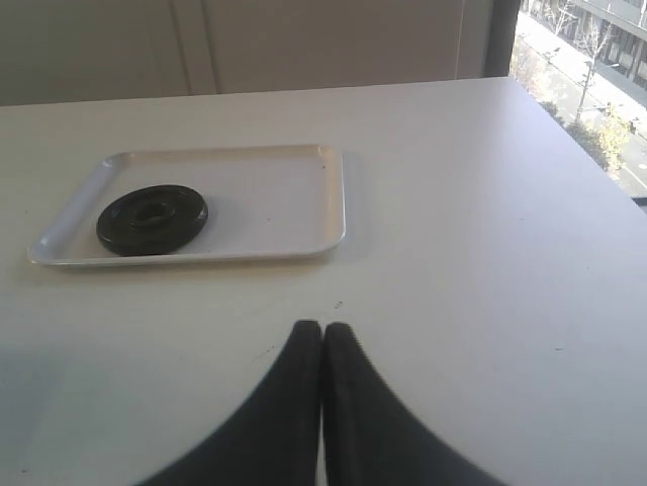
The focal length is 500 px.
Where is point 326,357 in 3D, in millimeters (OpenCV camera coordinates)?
(1, 26, 96)

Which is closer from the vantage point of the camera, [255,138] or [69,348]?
[69,348]

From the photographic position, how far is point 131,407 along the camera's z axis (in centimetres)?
29.4

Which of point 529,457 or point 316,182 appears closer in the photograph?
point 529,457

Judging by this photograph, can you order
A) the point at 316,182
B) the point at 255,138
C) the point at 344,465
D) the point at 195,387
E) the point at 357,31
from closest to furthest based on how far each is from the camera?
the point at 344,465
the point at 195,387
the point at 316,182
the point at 255,138
the point at 357,31

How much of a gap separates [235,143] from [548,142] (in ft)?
1.120

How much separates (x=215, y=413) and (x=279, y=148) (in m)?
0.322

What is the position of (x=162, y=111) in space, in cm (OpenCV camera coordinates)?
(-21.7, -14.8, 67.7)

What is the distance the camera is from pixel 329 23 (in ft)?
2.539

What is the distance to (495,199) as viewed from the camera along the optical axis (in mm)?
442

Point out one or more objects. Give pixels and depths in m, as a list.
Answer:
- plate (153, 219): 0.424 m
- tray (294, 193): 0.476 m

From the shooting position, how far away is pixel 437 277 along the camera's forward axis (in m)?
0.365

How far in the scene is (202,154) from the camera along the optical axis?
1.819 feet

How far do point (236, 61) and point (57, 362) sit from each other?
1.925 feet

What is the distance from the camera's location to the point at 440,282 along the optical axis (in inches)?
14.17

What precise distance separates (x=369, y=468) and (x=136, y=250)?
374 mm

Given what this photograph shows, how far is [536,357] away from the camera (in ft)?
0.988

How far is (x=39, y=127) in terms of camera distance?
2.176ft
